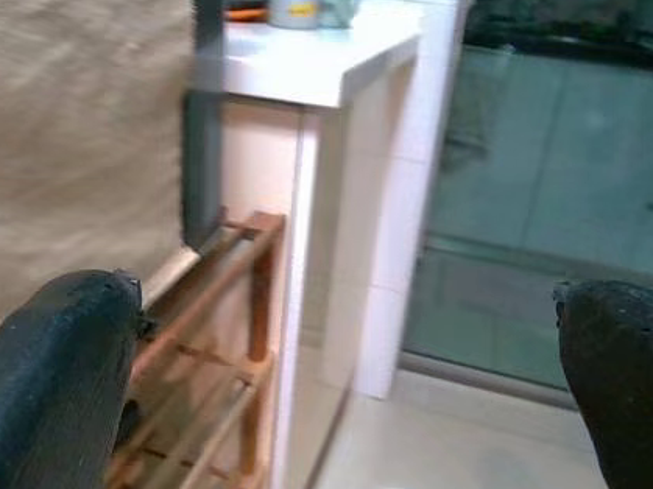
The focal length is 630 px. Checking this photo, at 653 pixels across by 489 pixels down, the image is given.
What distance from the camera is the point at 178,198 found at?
0.463m

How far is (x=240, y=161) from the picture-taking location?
0.679 metres

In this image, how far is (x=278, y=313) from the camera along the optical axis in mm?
741

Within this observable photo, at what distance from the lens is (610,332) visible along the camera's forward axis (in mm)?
86

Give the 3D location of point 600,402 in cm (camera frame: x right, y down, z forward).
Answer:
(3.8, 2.2, 8.9)

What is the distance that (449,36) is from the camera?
1008 millimetres

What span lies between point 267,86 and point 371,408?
2.689ft

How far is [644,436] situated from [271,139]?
60.6 centimetres

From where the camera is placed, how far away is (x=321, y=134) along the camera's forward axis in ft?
2.198

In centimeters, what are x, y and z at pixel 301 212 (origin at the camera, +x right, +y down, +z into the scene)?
(-2.7, -3.6, 69.5)

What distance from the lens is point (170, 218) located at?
1.498ft

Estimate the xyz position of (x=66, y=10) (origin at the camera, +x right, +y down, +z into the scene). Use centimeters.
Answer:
(-12.6, -11.4, 29.7)

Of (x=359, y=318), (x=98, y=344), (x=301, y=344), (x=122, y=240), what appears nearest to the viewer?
(x=98, y=344)

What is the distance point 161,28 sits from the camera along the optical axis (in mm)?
385

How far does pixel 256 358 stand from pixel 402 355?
2.264 ft

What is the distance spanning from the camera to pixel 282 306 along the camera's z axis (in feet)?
2.425

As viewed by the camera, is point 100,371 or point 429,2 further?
point 429,2

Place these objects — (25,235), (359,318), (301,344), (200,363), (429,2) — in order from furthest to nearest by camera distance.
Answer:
(359,318) > (429,2) > (301,344) > (200,363) > (25,235)

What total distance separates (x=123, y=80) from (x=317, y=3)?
0.640 m

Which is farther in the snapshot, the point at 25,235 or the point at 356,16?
the point at 356,16

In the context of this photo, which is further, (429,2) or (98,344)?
(429,2)

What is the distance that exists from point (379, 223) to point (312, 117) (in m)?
0.522
